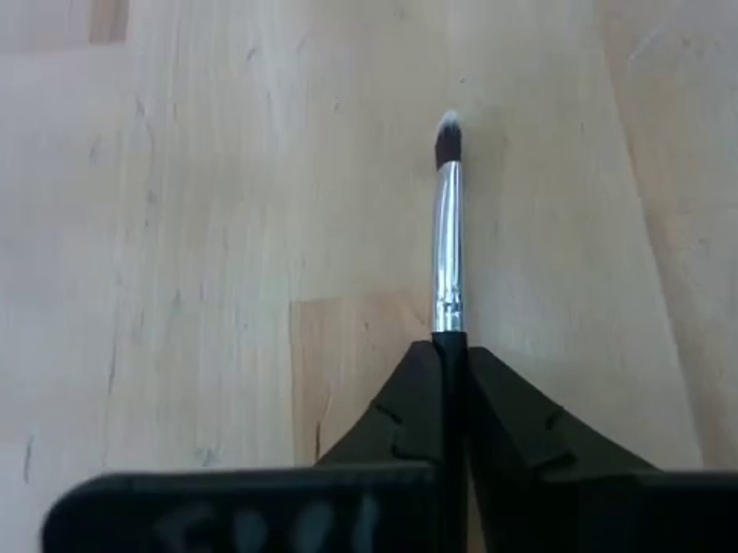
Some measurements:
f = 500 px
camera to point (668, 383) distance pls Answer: 2.3 inches
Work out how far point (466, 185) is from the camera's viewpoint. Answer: 2.6 inches
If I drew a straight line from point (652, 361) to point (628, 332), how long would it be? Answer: 0.2 inches
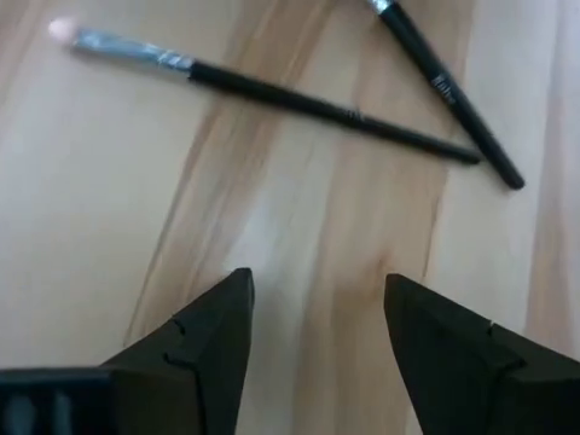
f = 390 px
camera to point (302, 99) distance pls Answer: 4.7 inches
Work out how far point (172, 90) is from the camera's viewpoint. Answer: 4.3 inches
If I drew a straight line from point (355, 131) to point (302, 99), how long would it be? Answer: 0.8 inches
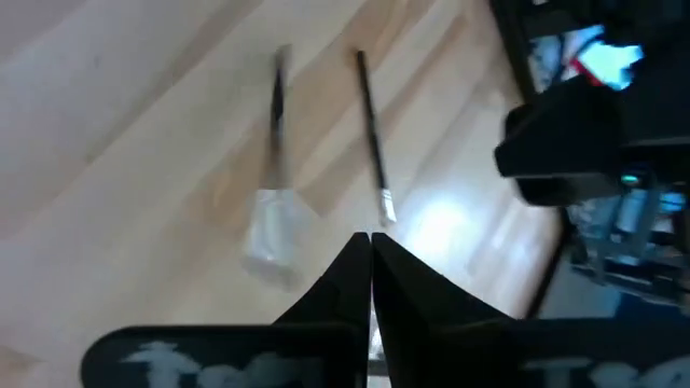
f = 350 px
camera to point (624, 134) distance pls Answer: 5.8 inches
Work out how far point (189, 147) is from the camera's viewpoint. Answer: 7.2 inches
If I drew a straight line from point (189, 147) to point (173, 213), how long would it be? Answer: 1.4 inches
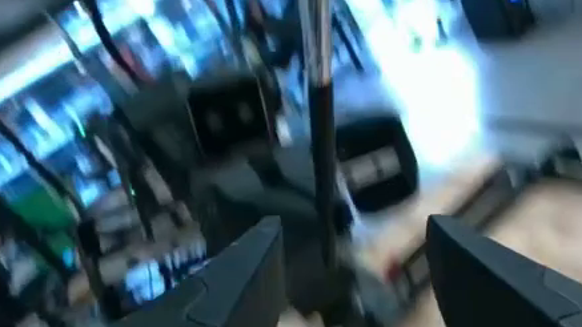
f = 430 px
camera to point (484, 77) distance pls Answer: 120.0 inches
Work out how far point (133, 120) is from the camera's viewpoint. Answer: 11.2 inches
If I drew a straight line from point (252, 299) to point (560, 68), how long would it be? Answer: 120.6 inches
